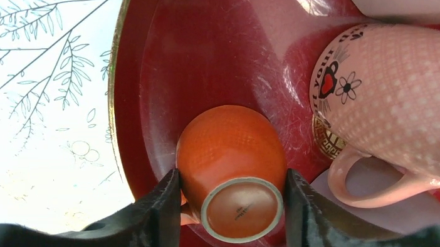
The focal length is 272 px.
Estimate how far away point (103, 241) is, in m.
0.056
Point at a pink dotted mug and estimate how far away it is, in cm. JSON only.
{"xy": [406, 96], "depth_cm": 10.4}
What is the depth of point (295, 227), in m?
0.113
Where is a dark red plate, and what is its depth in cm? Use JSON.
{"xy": [155, 71], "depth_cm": 14.5}
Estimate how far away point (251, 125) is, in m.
0.136
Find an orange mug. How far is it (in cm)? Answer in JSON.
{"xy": [231, 155], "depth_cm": 12.2}
